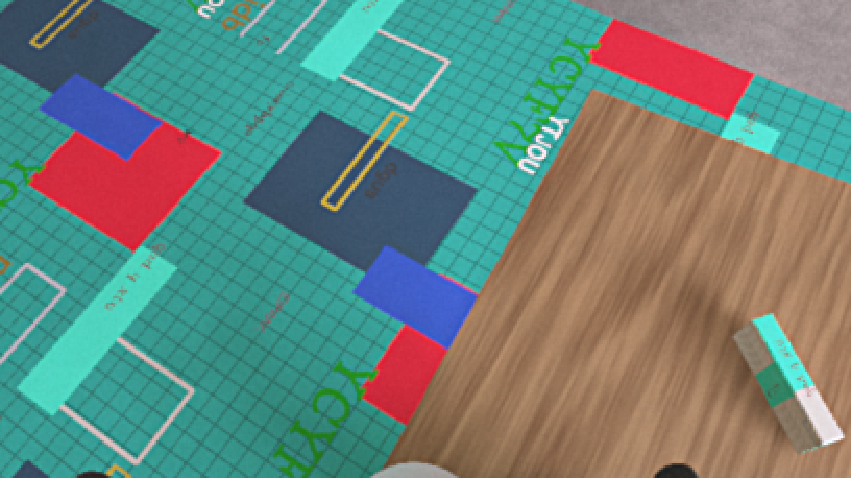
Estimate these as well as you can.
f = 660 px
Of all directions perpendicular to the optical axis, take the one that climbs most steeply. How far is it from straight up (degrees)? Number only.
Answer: 62
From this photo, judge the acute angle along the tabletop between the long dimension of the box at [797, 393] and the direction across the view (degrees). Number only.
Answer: 72
